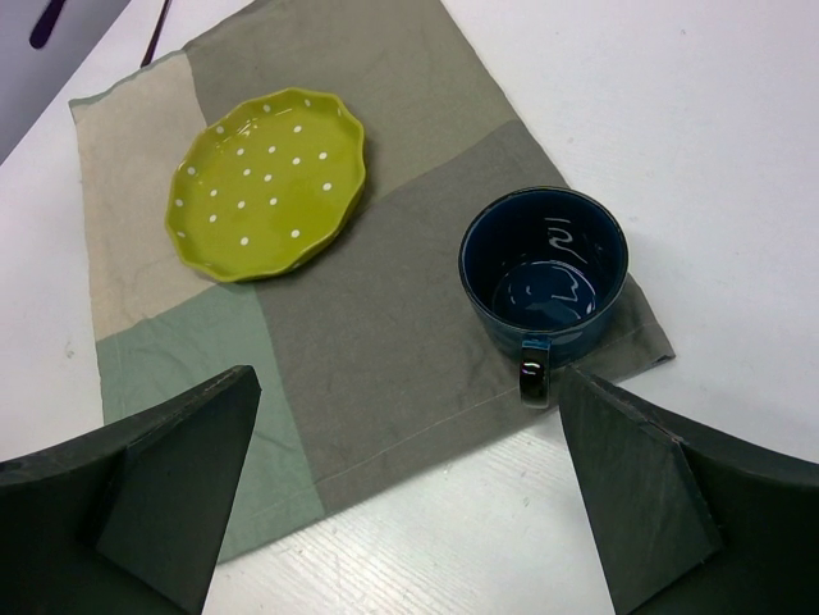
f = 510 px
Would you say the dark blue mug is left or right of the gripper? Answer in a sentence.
With the gripper as reference, the dark blue mug sits to the right.
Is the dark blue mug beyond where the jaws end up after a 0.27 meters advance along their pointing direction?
no
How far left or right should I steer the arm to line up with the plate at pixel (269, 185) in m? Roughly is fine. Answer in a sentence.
Centering the tool tip on the plate calls for a sideways translation of 0.12 meters left.
